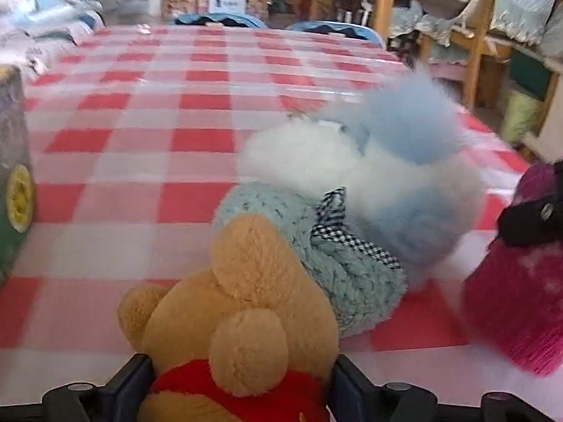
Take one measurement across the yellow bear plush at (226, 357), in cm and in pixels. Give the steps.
Actual size ≈ 5.2 cm
Opposite edges: (152, 359), (337, 355)
Apparent size = √((337 - 152)² + (359 - 355)²) = 185 px
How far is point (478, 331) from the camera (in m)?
0.21
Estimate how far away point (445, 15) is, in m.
1.69
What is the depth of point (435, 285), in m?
0.24
